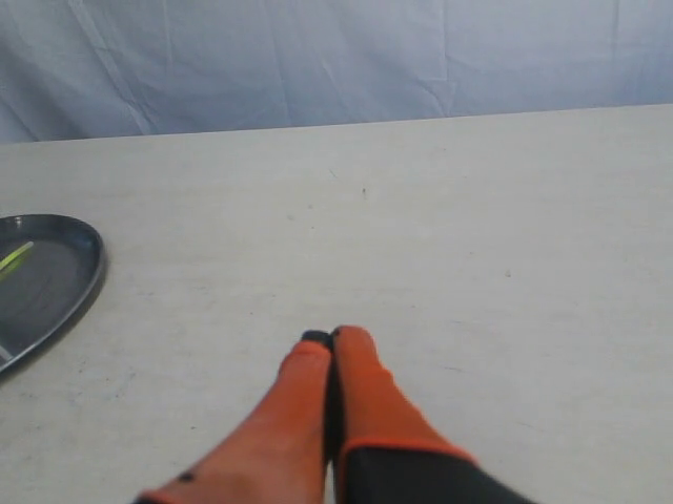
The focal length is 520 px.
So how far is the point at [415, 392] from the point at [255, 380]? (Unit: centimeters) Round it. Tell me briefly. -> Estimated: 11 centimetres.
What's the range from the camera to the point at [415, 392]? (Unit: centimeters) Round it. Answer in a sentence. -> It's about 32 centimetres away.
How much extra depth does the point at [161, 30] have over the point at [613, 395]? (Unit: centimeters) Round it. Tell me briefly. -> About 47 centimetres.
